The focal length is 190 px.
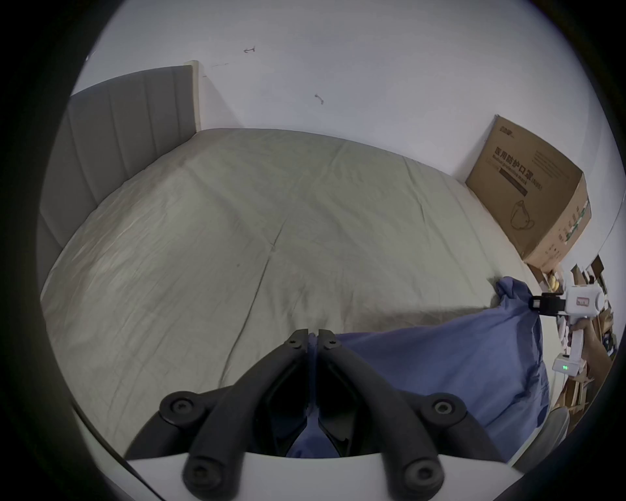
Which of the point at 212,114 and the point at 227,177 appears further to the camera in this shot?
the point at 212,114

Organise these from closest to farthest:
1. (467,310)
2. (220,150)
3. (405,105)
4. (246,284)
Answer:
(246,284), (467,310), (220,150), (405,105)

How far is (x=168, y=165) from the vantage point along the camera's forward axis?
1.347 feet

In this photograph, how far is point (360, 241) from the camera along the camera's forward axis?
30.0 cm

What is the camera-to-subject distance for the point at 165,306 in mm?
176

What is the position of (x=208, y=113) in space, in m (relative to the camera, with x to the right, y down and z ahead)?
(-0.516, -0.676, 0.646)

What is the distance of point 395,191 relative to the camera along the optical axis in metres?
0.452

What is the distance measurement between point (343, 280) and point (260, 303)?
0.369 ft

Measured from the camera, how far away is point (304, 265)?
0.252 metres

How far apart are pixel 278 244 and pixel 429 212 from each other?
1.299 ft

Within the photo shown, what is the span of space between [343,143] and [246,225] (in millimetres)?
625

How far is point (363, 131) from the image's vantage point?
2.371 feet

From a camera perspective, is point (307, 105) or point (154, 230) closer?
point (154, 230)

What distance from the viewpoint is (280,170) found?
42.6 cm

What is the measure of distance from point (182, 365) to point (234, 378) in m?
0.061

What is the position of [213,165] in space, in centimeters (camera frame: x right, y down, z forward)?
(-26.6, -22.7, 41.3)

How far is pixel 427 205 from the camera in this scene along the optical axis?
444 millimetres

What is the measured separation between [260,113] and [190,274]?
814mm

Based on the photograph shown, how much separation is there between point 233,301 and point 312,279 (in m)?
0.103

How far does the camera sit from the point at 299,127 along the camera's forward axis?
729 millimetres

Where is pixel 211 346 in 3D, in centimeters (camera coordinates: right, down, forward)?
(-11.0, 10.3, 16.3)

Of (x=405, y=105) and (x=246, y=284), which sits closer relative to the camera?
(x=246, y=284)

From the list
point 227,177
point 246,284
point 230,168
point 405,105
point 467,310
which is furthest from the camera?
point 405,105
